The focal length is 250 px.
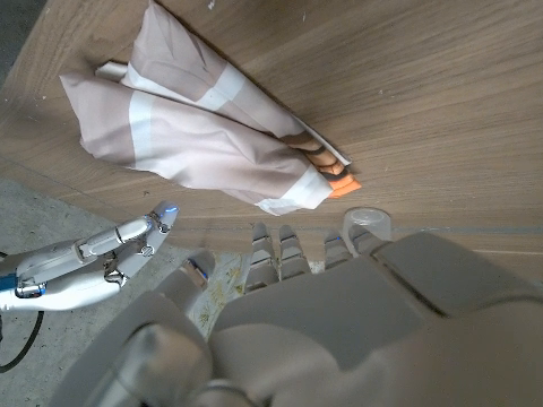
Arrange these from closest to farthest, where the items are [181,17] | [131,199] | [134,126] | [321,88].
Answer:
[181,17] → [321,88] → [134,126] → [131,199]

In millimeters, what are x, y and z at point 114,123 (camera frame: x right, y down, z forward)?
(-151, -70, 234)

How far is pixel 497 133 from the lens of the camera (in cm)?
22.5

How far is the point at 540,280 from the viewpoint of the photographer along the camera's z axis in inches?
19.72

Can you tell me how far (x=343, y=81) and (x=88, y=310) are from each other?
1.071 m

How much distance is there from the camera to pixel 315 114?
24.2 centimetres

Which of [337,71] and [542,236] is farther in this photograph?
[542,236]

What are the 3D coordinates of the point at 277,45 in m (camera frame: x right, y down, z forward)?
(0.004, -0.106, 0.188)

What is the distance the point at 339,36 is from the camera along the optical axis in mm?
176

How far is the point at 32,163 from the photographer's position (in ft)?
1.727

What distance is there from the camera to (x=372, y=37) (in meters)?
0.173

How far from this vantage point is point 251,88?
215 mm

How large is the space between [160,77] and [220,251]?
838 millimetres

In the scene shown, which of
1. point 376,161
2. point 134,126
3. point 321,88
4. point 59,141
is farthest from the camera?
point 59,141

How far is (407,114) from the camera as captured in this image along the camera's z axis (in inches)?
8.80

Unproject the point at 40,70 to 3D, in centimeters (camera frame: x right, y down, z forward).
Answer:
(-24.9, -13.1, 25.7)

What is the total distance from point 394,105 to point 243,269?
2.628ft

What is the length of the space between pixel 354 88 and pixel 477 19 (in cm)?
7.6

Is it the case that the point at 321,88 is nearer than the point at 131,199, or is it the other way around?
the point at 321,88

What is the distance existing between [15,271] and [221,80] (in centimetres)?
26.8

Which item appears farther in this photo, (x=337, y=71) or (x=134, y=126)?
(x=134, y=126)

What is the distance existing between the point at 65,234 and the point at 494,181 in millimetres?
1080

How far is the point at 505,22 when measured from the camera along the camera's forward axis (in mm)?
155
